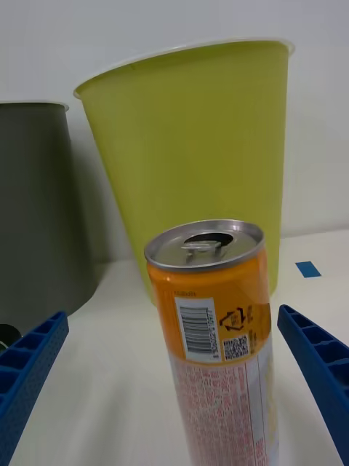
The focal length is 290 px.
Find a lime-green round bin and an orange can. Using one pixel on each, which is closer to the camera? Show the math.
Lime-green round bin: pixel (176, 136), depth ≈ 21.2 cm
Orange can: pixel (212, 296), depth ≈ 10.3 cm
Comparison: 10.3 < 21.2
Answer: orange can
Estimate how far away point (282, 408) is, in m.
0.19
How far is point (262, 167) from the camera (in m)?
0.24
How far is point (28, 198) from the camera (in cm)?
27.4
